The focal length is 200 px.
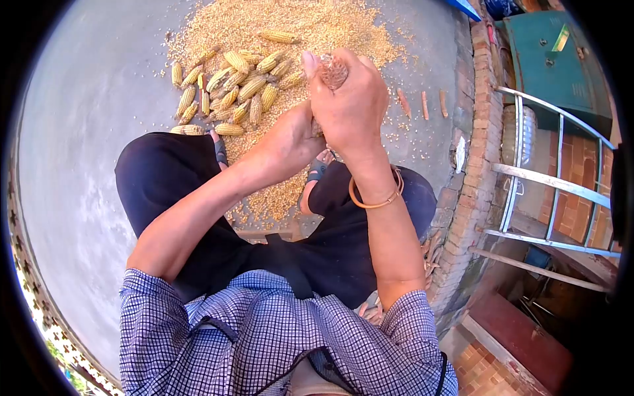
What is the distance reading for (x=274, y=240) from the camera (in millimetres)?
417

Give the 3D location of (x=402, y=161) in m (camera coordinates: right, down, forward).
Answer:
(0.369, -0.150, 0.823)

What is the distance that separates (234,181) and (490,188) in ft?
4.21

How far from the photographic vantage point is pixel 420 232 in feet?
1.01

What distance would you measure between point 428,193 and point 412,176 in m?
0.04

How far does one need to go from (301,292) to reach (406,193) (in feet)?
0.81

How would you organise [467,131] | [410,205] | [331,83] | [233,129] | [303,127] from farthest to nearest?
[467,131] > [233,129] > [410,205] > [303,127] > [331,83]

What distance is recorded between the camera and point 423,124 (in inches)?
31.24

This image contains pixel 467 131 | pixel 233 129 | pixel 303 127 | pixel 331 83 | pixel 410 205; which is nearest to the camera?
pixel 331 83

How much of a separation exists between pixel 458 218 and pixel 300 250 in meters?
1.00

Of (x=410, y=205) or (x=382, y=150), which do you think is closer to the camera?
(x=382, y=150)

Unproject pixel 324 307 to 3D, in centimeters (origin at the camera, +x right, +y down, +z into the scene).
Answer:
(1.0, 16.3, 26.8)

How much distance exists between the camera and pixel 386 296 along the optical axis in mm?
290

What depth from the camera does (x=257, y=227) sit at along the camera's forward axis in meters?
0.75

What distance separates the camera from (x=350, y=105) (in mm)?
176

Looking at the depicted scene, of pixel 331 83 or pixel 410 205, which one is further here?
pixel 410 205

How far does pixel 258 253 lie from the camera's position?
384mm

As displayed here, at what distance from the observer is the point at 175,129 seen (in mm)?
544

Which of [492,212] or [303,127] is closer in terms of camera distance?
[303,127]

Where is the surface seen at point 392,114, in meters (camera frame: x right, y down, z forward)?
(0.305, -0.333, 0.749)

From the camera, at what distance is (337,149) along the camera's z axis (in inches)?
8.14

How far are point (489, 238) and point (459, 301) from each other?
1.900ft

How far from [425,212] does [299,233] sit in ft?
1.47
